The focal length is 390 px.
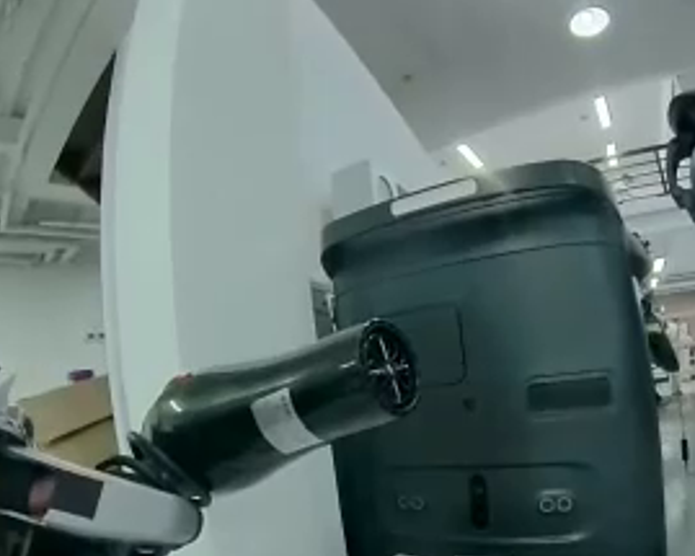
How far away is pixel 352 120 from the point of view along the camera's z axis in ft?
9.746

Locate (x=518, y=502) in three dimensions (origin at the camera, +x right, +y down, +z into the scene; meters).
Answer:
(0.255, 0.324, 0.478)

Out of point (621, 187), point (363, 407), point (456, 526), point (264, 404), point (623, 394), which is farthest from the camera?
point (621, 187)

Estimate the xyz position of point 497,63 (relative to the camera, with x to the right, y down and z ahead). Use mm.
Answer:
(1951, -3046, 5139)

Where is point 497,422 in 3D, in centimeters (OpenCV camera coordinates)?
(22.3, 20.7, 52.2)

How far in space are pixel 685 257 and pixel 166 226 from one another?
20.920 feet

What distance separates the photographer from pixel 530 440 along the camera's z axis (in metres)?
0.493

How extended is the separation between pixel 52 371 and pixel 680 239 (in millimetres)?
7695

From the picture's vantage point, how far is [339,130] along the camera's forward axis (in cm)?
277.0

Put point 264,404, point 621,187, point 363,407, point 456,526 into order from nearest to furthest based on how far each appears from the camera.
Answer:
1. point 363,407
2. point 264,404
3. point 456,526
4. point 621,187

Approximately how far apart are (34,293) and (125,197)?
3.711 metres

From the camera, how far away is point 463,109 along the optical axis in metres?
5.861

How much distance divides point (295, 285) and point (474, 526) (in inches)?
19.05

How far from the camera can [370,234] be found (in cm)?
64.3

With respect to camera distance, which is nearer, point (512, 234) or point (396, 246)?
point (512, 234)

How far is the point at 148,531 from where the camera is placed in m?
0.160

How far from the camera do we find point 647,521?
1.322ft

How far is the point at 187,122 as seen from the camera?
557 mm

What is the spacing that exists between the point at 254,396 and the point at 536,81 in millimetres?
6457

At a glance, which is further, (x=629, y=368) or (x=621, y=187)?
(x=621, y=187)

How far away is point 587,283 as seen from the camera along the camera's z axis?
51.8cm

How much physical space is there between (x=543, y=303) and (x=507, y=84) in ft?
19.623

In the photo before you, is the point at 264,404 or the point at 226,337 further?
the point at 226,337
